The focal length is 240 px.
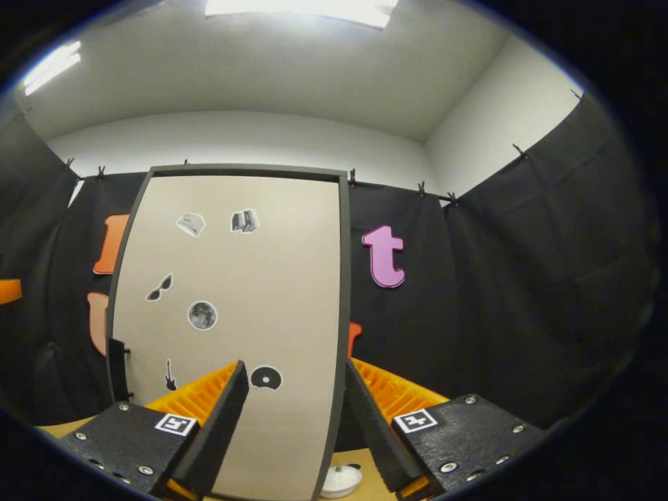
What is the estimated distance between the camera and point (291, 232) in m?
0.378

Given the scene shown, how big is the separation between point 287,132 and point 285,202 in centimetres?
138.2

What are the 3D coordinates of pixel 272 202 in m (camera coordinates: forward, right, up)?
(0.391, -0.104, 0.096)

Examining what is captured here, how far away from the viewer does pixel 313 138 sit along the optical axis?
150.6cm

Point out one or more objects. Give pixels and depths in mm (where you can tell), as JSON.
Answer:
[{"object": "cabinet door", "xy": [233, 314], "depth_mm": 308}, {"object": "dark handle", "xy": [116, 370]}]

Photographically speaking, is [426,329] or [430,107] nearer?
[426,329]

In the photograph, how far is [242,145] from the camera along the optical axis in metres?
1.327

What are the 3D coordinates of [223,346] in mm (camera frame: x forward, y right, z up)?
(287, -154, -159)

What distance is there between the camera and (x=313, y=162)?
4.699 ft

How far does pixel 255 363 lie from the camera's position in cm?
29.0

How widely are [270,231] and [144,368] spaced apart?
336 mm

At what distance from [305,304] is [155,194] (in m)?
0.356

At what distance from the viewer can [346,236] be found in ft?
1.297

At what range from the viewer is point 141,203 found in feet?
1.054

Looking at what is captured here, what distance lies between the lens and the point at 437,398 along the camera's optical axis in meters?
0.080

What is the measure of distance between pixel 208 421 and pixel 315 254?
1.054 feet

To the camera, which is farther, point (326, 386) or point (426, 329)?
point (426, 329)

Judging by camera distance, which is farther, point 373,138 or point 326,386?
point 373,138
